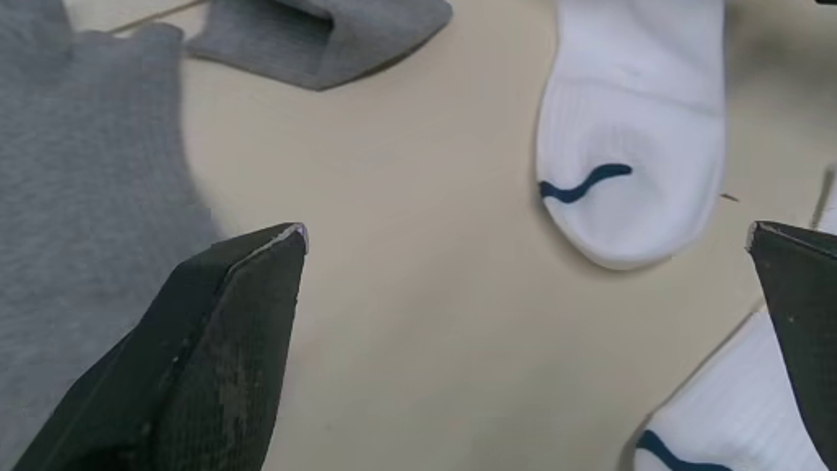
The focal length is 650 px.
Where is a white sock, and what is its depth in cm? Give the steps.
Location: (630, 128)
Edges: (550, 79), (723, 79)
Apparent size = 723 - 550 = 173 px
Physical size ≈ 8.3 cm
Distance from the camera = focal length * physical size / apparent size = 650 * 8.3 / 173 = 31.2 cm
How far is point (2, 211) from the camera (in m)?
0.20
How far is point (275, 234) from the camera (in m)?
0.09
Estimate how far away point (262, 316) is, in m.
0.08
